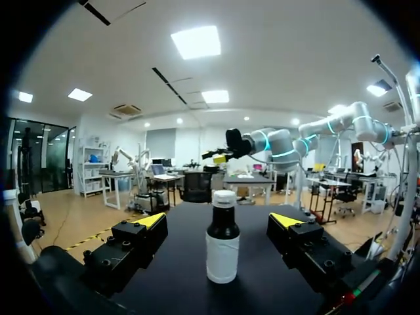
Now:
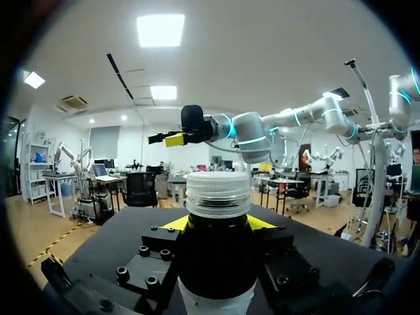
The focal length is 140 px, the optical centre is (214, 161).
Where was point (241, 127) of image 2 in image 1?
[274, 143]
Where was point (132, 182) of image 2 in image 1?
[189, 181]
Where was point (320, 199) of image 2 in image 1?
[367, 204]
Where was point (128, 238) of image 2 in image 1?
[183, 225]
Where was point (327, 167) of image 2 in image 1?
[376, 168]
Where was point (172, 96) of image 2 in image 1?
[225, 99]
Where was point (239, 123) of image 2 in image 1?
[272, 140]
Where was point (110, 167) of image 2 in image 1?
[168, 165]
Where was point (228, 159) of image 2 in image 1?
hidden
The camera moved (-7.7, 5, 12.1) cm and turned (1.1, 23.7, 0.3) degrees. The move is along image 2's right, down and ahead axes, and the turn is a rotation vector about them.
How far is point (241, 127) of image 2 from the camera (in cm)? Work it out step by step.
Same point in image 1: (274, 143)
Lens distortion: too large to triangulate
Depth: about 43.6 cm
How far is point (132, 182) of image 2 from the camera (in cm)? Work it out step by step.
Same point in image 1: (189, 181)
Lens distortion: too large to triangulate
Depth: about 144.5 cm
